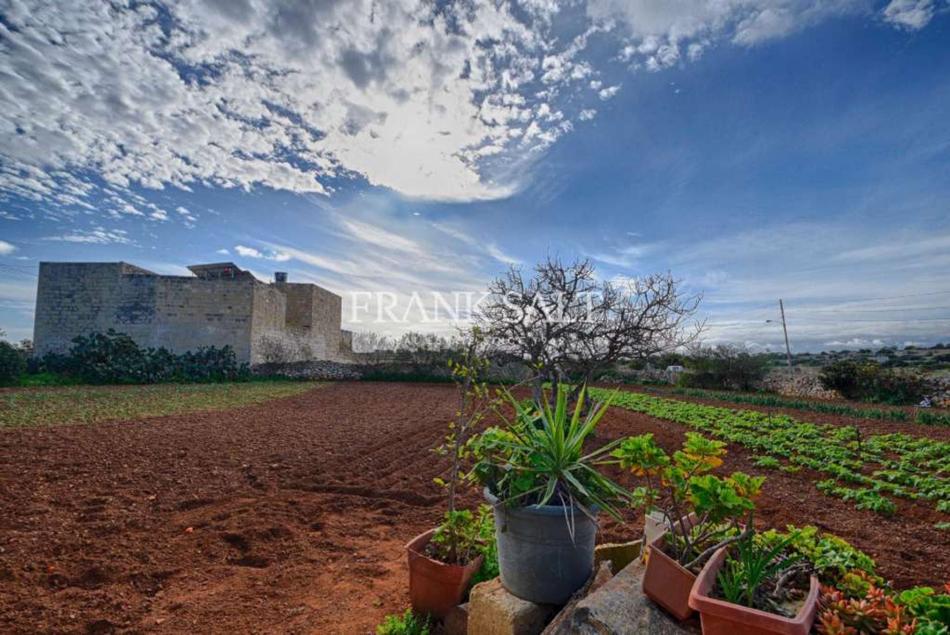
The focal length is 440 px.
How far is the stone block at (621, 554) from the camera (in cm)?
259.0
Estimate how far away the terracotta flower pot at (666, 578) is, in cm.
172.1
